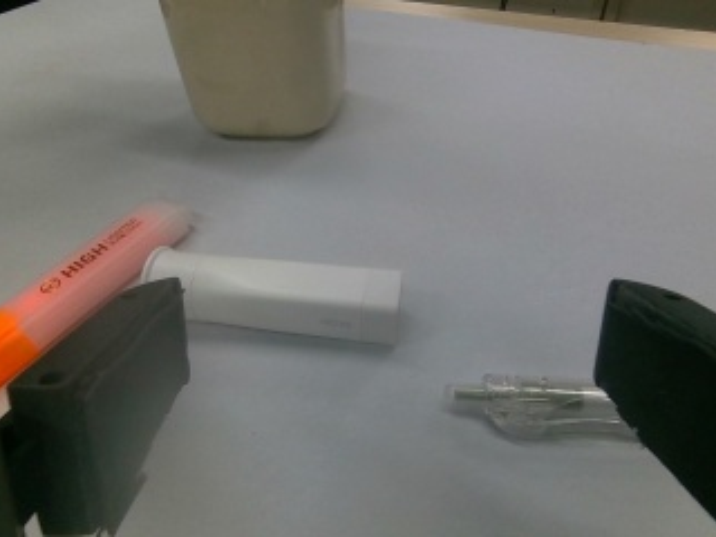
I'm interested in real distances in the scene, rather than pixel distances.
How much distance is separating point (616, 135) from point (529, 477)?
7.83 inches

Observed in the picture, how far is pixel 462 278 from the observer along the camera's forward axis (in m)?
0.19

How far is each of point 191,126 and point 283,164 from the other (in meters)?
0.08

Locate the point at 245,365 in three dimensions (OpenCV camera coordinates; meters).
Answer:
(-0.038, 0.033, 0.164)

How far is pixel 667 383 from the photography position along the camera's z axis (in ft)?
0.25

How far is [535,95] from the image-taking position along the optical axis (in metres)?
0.29

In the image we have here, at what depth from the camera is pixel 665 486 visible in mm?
129

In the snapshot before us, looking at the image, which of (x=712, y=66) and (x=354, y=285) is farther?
(x=712, y=66)

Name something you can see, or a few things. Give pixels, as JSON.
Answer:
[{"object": "clear pen", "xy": [547, 403]}]

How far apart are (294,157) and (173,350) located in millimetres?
187

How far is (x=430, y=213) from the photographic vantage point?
217 mm

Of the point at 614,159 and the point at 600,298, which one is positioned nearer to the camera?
the point at 600,298

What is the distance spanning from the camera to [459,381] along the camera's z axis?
155 millimetres

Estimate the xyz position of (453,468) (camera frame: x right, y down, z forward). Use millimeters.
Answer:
(26, 56, 135)

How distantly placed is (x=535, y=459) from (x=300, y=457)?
2.60 inches

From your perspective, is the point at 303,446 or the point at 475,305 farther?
the point at 475,305

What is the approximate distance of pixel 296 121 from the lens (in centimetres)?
24.8

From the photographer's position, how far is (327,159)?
0.25 metres
